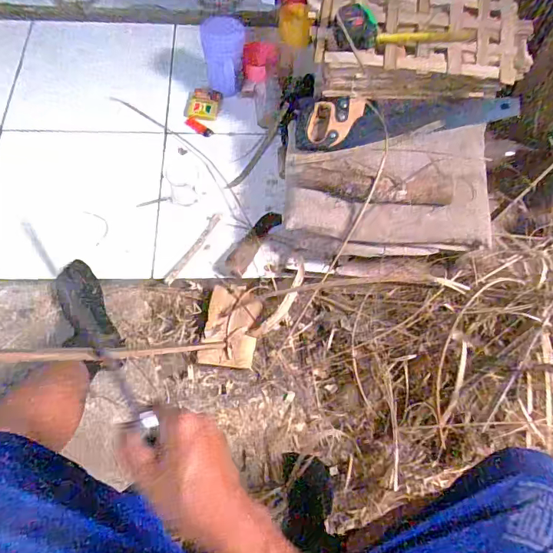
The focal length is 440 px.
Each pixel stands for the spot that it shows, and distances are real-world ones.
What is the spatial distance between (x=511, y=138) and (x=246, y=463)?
0.911 m

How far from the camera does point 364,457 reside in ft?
2.679

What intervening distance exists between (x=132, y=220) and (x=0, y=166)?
1.097ft

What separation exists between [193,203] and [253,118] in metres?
0.273

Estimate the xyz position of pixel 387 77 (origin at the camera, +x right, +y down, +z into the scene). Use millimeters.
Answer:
(216, -387, 856)

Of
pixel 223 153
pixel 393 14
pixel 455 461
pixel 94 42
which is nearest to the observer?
pixel 455 461

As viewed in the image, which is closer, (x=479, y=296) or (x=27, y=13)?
(x=479, y=296)

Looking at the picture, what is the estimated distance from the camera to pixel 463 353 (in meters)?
0.815

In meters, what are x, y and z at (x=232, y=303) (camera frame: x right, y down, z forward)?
(-0.092, 0.057, 0.918)

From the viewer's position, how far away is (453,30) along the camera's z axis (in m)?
0.838

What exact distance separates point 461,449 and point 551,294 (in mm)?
319

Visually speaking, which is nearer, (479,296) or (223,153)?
(479,296)

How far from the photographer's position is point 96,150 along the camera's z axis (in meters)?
1.047

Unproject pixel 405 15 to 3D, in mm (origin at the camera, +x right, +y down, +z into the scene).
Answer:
(249, -505, 854)

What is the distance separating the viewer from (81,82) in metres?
1.117

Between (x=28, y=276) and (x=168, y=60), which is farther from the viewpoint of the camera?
(x=168, y=60)

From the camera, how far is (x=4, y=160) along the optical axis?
1015 mm

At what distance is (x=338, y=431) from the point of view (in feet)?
2.777

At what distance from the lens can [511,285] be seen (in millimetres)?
803

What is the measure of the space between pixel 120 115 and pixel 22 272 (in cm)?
44.6

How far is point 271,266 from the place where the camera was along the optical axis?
0.948 m

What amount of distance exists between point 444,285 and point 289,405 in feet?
1.258

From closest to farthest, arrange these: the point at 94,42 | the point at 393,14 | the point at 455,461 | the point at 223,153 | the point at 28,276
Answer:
the point at 455,461 → the point at 393,14 → the point at 28,276 → the point at 223,153 → the point at 94,42
